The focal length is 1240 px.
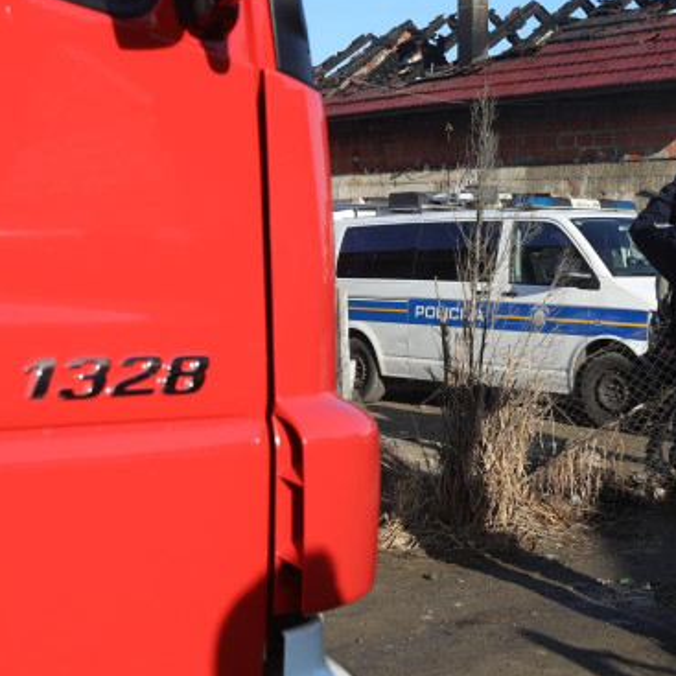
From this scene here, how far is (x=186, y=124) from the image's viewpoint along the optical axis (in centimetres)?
206

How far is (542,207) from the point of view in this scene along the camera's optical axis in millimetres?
11591

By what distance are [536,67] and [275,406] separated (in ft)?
53.6

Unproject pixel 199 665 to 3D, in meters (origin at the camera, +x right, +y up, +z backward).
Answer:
(-0.23, -0.54, -2.11)

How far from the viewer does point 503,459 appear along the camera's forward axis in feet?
21.7

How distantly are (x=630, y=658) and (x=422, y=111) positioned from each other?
14.4 meters

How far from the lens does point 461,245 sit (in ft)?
36.8

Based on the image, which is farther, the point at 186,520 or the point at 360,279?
the point at 360,279

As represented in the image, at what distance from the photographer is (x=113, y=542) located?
1.96m

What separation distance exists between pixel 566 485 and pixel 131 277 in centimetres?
552

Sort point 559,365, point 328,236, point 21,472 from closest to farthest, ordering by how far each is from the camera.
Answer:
point 21,472 < point 328,236 < point 559,365

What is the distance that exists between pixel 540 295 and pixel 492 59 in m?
8.66

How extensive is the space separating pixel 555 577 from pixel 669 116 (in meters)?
10.7

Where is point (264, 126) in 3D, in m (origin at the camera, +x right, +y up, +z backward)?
(-0.13, 0.37, -2.15)

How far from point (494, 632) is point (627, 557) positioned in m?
1.37

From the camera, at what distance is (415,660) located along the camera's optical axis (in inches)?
202

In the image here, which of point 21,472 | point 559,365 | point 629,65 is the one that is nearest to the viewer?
point 21,472

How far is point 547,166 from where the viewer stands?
17098mm

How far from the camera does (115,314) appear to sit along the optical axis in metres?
1.98

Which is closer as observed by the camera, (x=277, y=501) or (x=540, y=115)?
(x=277, y=501)

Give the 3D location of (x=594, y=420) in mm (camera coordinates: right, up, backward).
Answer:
(2199, -704, -10804)

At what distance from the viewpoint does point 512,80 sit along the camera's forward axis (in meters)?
17.7

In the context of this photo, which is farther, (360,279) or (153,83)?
(360,279)
